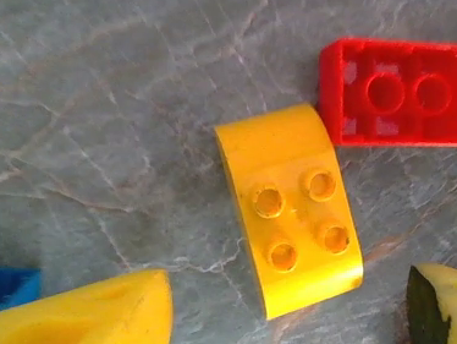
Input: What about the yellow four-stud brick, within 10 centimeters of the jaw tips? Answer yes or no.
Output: Yes
